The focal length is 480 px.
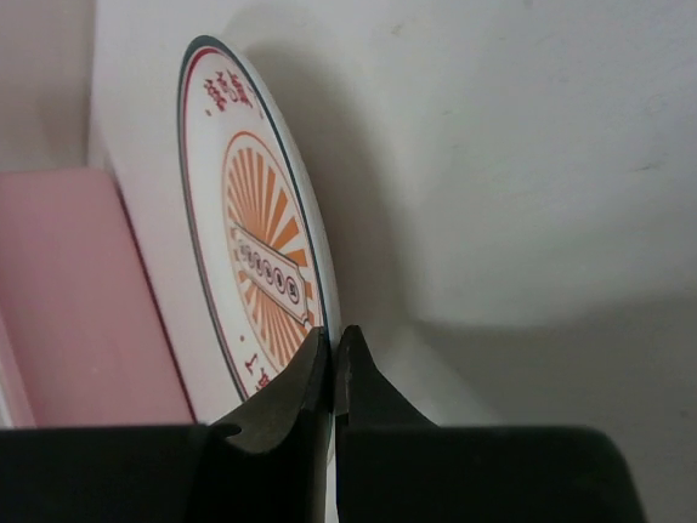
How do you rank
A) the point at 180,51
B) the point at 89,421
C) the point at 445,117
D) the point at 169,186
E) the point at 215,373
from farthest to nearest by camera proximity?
the point at 89,421, the point at 215,373, the point at 169,186, the point at 180,51, the point at 445,117

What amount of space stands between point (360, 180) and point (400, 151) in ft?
0.07

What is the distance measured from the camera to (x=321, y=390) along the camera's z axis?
9.2cm

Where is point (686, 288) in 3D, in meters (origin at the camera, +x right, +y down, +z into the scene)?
(0.060, 0.005, 0.083)

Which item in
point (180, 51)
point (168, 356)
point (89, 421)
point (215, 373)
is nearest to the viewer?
point (180, 51)

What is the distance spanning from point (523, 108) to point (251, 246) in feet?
0.48

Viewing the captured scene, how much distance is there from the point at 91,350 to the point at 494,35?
47.7 cm

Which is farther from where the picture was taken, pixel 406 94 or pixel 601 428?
pixel 406 94

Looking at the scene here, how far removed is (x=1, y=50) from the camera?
43.5cm

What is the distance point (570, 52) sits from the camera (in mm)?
90

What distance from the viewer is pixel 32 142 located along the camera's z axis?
60.7cm

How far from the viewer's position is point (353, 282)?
172 mm

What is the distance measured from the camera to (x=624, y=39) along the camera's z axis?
8.2cm

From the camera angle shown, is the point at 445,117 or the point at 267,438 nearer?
the point at 267,438

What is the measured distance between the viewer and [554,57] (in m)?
0.09

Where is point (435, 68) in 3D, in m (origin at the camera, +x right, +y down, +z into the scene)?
(0.021, -0.047, 0.118)

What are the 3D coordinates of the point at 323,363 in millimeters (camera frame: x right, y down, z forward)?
(-6, 24, 110)

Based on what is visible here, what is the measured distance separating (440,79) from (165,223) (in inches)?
12.72

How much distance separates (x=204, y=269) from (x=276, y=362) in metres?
0.08

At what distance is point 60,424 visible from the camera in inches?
17.05

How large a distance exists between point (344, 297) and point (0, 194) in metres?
0.43

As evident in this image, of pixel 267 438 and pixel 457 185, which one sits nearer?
pixel 267 438

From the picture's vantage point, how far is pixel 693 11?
0.07m
